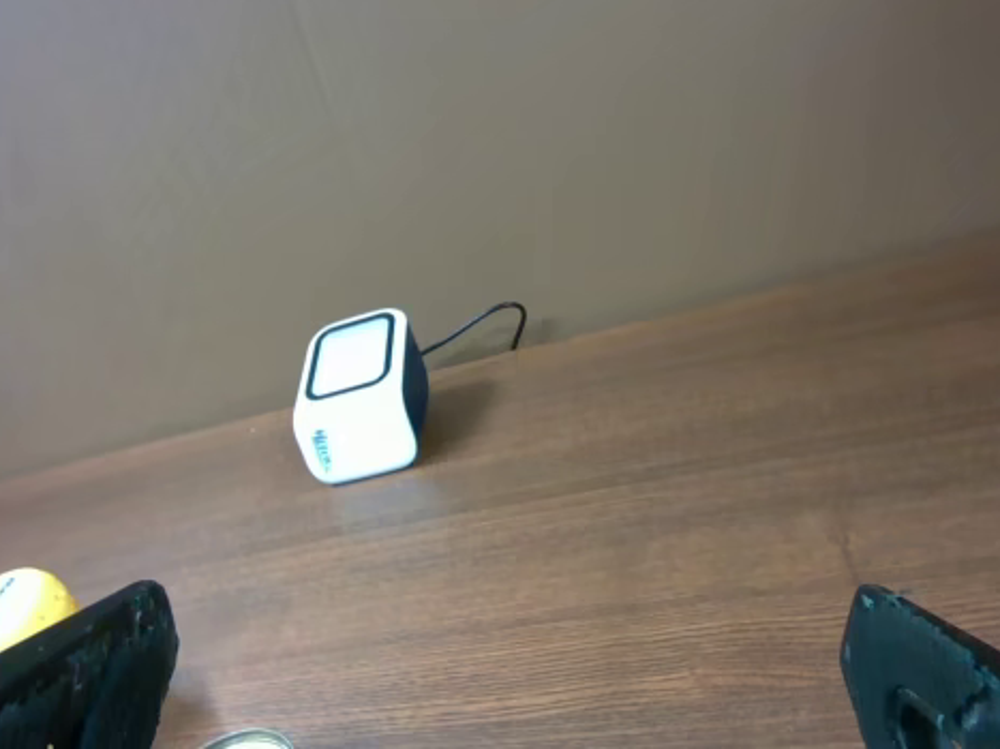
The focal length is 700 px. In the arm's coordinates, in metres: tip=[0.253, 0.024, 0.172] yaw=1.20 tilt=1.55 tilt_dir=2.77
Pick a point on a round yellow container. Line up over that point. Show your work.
Round yellow container: at (18, 602)
Where the gripper would land: below the picture
Gap right in the picture ≈ -0.285 m
Gap up in the picture ≈ 0.182 m
Picture right, in the arm's axes = (cos(yaw), sin(yaw)) = (cos(1.20), sin(1.20)) = (0.362, 0.932)
Picture up, in the arm's axes = (-sin(yaw), cos(yaw)) = (-0.932, 0.362)
Move = gap right · picture right + gap up · picture up = -0.285 · (0.362, 0.932) + 0.182 · (-0.932, 0.362) = (-0.273, -0.200) m
Goal = tip + move = (0.253, 0.024) + (-0.273, -0.200) = (-0.020, -0.176) m
Distance to move = √((-0.273)² + (-0.200)²) = 0.338 m
Lined up already (within 0.02 m)? 0.338 ≥ 0.02, so no
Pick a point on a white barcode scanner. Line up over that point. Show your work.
White barcode scanner: at (367, 386)
Where the gripper would land: below the picture
Gap right in the picture ≈ -0.151 m
Gap up in the picture ≈ 0.383 m
Picture right, in the arm's axes = (cos(yaw), sin(yaw)) = (cos(1.20), sin(1.20)) = (0.362, 0.932)
Picture up, in the arm's axes = (-sin(yaw), cos(yaw)) = (-0.932, 0.362)
Move = gap right · picture right + gap up · picture up = -0.151 · (0.362, 0.932) + 0.383 · (-0.932, 0.362) = (-0.412, -0.002) m
Goal = tip + move = (0.253, 0.024) + (-0.412, -0.002) = (-0.159, 0.022) m
Distance to move = √((-0.412)² + (-0.002)²) = 0.412 m
Lined up already (within 0.02 m)? 0.412 ≥ 0.02, so no
